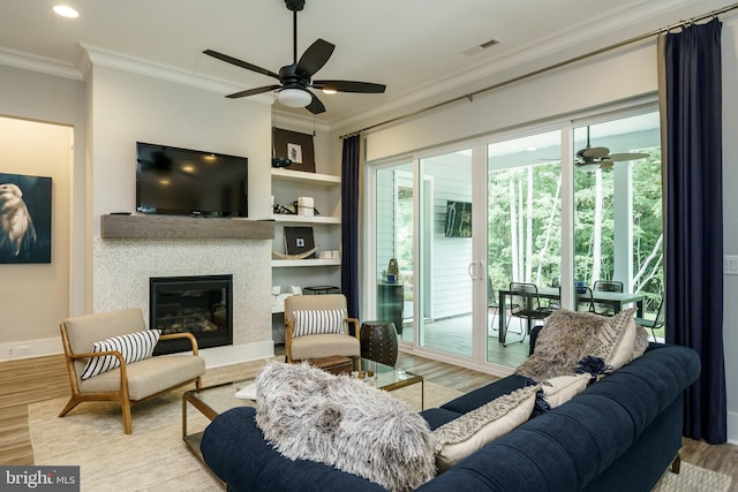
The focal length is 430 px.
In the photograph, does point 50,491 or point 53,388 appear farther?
point 53,388

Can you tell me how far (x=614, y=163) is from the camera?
3531mm

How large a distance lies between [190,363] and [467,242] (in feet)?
9.45

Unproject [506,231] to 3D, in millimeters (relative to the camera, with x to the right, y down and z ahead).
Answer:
(1355, -147, 4250)

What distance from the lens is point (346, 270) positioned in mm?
5730

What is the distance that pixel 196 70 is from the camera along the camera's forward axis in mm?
4359

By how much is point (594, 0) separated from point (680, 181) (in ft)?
4.70

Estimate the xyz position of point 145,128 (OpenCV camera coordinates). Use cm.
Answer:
(-218, -115, 423)

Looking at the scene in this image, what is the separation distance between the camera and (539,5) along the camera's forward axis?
3.17 m

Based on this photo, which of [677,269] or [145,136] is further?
[145,136]

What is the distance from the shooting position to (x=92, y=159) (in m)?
3.99

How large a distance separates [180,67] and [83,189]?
1.62 metres

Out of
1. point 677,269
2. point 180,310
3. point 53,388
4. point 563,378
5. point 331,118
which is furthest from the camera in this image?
point 331,118

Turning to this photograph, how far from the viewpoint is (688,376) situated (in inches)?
83.0

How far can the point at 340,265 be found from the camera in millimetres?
5953

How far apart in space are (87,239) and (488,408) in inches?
170

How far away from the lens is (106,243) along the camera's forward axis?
402 centimetres

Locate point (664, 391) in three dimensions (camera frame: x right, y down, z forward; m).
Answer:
(1.23, 0.61, 1.80)

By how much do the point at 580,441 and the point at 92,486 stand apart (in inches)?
94.0

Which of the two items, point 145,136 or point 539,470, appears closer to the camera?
point 539,470

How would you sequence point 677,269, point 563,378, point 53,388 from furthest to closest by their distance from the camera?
point 53,388
point 677,269
point 563,378

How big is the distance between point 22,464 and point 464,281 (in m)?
3.78

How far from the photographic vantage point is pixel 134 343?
3.27m
